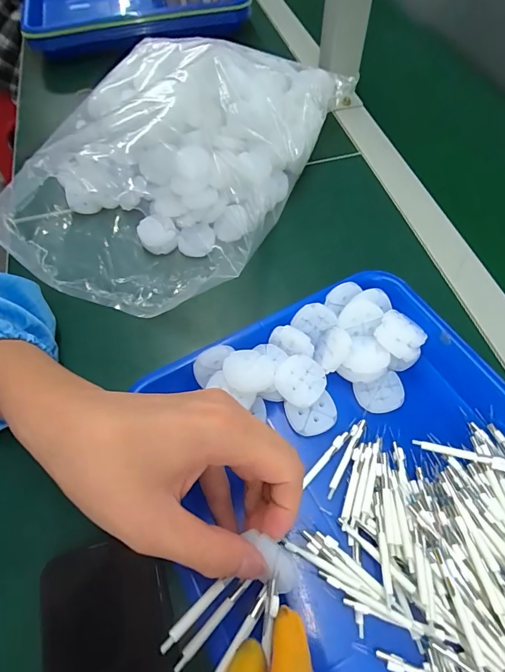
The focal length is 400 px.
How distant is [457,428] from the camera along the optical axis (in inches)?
11.19

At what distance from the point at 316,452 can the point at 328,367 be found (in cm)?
6.0

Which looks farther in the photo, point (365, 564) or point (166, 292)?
point (166, 292)

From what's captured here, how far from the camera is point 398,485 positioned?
0.250 meters

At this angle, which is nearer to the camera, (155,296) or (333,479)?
(333,479)

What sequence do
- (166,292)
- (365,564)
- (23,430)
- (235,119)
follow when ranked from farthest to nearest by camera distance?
(235,119), (166,292), (365,564), (23,430)

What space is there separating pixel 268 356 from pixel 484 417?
0.157m

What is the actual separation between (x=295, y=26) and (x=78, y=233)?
807mm

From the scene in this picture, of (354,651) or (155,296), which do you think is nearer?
(354,651)

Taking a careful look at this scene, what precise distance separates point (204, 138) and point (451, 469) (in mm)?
372

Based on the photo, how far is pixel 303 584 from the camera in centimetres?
24.0

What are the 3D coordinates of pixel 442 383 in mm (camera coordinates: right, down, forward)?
(139, 35, 296)

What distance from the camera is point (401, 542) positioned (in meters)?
0.229

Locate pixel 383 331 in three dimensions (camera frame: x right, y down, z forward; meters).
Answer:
(0.095, -0.003, 0.291)

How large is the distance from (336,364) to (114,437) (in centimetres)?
16.1

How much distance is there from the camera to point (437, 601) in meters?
0.219

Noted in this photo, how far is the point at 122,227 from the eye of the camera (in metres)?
0.408

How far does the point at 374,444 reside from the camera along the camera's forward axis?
268 millimetres

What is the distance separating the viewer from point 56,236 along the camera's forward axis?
402 millimetres

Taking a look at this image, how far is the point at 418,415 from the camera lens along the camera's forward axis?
0.293 m

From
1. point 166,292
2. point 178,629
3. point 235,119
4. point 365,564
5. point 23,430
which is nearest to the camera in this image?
point 178,629

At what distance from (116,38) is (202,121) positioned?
0.302 m

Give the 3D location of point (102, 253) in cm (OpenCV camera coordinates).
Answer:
(-14.7, -8.1, 38.9)
